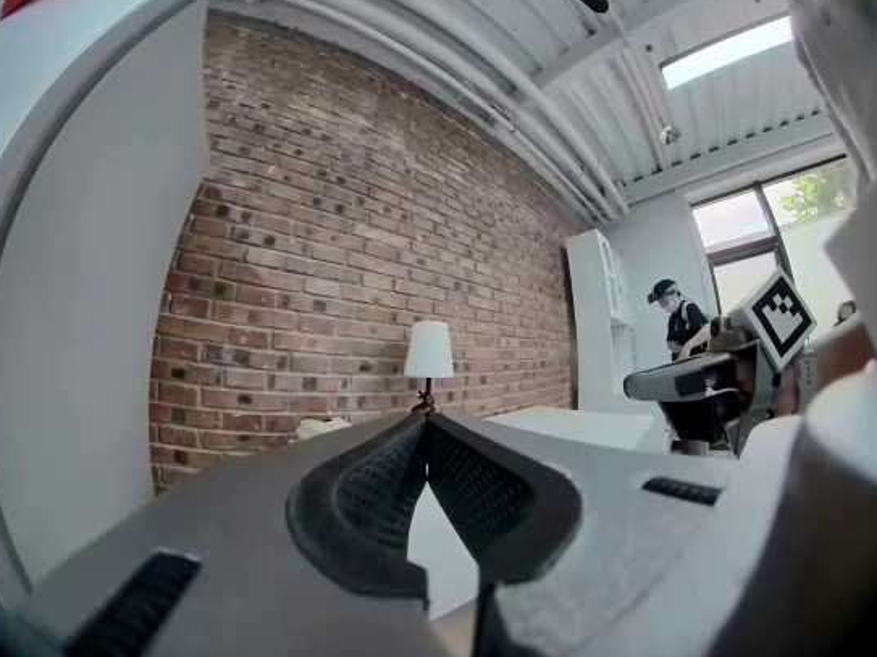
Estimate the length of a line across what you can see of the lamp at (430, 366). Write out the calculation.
Actual size ≈ 13.8 cm
Edges: (406, 366), (451, 366)
Size in the image = 451 - 406 = 45 px
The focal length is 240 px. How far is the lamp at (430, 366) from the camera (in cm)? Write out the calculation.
Distance = focal length × actual size / size in the image = 240 × 13.8 / 45 = 73.6 cm
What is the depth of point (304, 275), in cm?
69.8
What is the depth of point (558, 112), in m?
1.209
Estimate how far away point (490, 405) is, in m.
1.033
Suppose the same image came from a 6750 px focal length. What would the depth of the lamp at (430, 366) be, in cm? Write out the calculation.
Distance = focal length × actual size / size in the image = 6750 × 13.8 / 45 = 2070.0 cm
